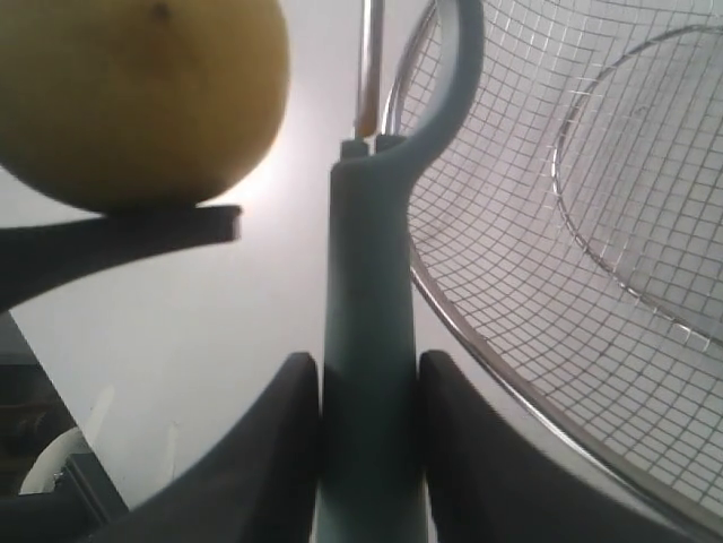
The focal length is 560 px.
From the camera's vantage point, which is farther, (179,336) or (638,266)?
(179,336)

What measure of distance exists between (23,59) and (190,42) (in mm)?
23

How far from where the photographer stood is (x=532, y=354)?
9.22 inches

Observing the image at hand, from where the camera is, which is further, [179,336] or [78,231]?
[179,336]

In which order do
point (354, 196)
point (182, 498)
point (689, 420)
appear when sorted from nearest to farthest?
point (182, 498), point (354, 196), point (689, 420)

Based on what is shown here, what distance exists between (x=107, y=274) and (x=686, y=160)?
453 millimetres

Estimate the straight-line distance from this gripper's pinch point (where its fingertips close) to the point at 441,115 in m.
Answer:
0.068

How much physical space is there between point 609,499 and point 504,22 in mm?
226

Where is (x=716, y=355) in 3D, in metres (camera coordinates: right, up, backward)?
(0.122, -0.037, -0.193)

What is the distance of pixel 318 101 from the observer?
36.6cm

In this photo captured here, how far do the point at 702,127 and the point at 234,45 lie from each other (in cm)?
19.3

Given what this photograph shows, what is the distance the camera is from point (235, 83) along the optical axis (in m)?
0.093

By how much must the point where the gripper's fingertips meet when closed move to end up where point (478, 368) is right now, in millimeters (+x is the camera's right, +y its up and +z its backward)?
(51, -20, -128)

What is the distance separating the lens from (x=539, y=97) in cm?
25.5

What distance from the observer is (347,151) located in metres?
0.127

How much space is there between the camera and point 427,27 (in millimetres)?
234

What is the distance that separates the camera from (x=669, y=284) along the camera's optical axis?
0.682ft

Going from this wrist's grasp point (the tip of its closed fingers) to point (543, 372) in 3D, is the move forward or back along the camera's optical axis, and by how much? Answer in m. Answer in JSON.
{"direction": "forward", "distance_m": 0.110}

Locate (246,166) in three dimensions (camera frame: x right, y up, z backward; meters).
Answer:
(-0.022, 0.015, -0.107)

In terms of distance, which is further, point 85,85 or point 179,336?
point 179,336

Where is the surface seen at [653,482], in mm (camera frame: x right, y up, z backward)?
(77, -61, -147)

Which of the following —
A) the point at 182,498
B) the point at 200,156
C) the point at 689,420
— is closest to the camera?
the point at 182,498

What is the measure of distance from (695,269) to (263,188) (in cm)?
26.3

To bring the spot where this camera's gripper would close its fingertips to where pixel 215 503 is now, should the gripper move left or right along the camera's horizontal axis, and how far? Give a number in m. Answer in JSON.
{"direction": "left", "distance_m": 0.019}

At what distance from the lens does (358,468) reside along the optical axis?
3.86 inches

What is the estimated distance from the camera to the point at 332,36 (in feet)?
1.213

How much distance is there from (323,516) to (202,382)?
11.68 inches
